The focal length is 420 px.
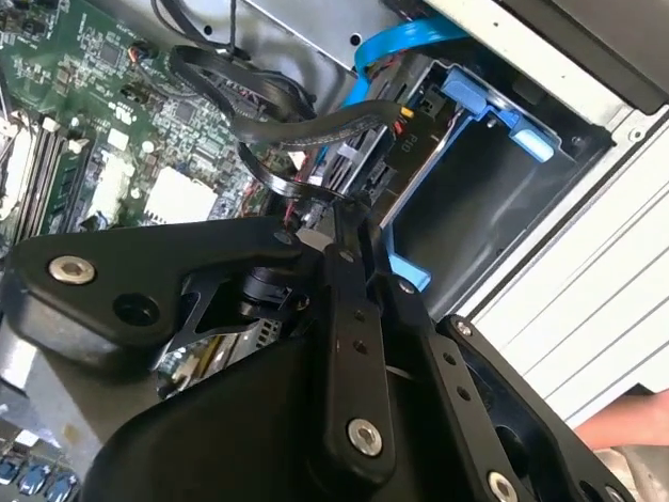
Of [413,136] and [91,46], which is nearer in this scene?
[413,136]

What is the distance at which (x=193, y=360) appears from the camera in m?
0.39

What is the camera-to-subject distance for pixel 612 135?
0.464 feet

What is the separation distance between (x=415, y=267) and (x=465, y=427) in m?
0.12

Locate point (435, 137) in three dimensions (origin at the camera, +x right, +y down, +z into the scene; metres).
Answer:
(0.040, -0.044, 0.165)

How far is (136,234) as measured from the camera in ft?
0.28

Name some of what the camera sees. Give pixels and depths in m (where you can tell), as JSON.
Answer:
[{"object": "black disk wire", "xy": [275, 178]}, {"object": "connectors", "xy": [402, 137], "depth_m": 0.164}, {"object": "blue flat wire", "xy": [407, 42]}]

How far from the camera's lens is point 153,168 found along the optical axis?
0.32 meters

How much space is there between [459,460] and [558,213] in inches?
4.73

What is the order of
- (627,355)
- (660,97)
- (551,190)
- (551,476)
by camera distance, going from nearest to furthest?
1. (551,476)
2. (660,97)
3. (551,190)
4. (627,355)

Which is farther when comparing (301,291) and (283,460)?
(301,291)

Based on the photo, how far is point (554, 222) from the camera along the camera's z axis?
160 millimetres

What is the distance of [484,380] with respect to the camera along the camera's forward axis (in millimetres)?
106

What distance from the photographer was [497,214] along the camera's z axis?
0.20 metres

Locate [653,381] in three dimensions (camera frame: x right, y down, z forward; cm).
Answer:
(40.7, 16.7, 53.3)

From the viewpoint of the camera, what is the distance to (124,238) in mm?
83

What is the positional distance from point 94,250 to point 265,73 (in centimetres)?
23.0

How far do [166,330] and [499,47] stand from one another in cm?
12.7
